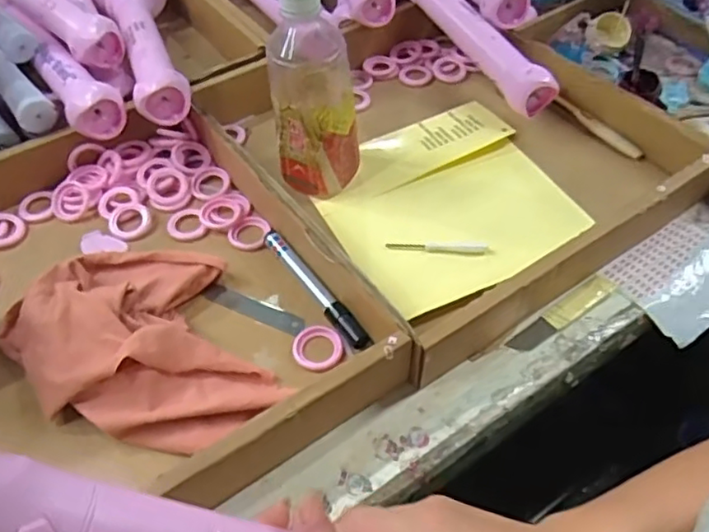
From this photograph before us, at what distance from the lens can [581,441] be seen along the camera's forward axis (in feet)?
3.343

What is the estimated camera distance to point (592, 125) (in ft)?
2.078

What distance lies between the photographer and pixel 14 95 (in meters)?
0.574

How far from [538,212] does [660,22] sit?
1.152ft

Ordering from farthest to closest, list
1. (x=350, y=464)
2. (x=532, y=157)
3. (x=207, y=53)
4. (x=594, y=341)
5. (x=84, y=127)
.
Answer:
(x=207, y=53) → (x=532, y=157) → (x=84, y=127) → (x=594, y=341) → (x=350, y=464)

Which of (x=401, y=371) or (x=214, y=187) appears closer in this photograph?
(x=401, y=371)

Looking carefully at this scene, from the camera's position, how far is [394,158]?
0.609 metres

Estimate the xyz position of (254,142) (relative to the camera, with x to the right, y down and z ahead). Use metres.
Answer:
(-0.104, -0.129, 0.647)

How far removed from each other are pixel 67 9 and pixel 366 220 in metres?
0.369

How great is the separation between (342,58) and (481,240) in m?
0.190

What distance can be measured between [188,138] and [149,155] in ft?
0.134

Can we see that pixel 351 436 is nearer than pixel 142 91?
Yes

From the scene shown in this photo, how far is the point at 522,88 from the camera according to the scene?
0.593 m

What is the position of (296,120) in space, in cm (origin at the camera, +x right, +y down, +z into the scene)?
(-4.8, -12.2, 52.3)

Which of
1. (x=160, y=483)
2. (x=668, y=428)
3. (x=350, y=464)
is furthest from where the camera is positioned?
(x=668, y=428)

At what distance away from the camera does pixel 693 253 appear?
20.90 inches

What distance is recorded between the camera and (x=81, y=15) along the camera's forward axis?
61.3 cm

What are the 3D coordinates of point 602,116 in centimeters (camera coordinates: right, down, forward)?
(24.9, -15.0, 62.6)

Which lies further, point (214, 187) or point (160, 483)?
point (214, 187)

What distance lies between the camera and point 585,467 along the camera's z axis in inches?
40.63

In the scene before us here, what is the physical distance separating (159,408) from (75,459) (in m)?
0.069

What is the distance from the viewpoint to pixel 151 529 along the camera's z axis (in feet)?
0.789

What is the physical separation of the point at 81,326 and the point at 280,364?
0.143 metres
